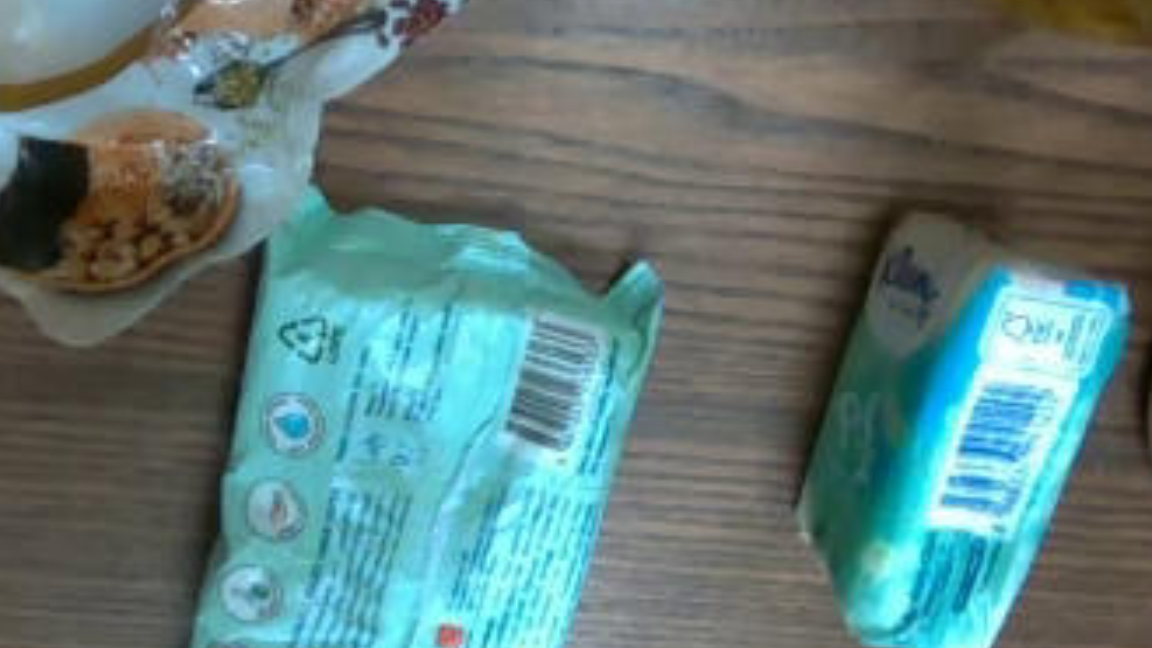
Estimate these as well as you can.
To put the tissue pack located at x=961, y=436 dead centre, is aiming the camera a bit more to the right the correct fix?
Yes.
To stack the green packet located at x=425, y=509 on top of the tissue pack located at x=961, y=436, which way across the picture must the green packet located at x=425, y=509 be moved, left or right?
Right.
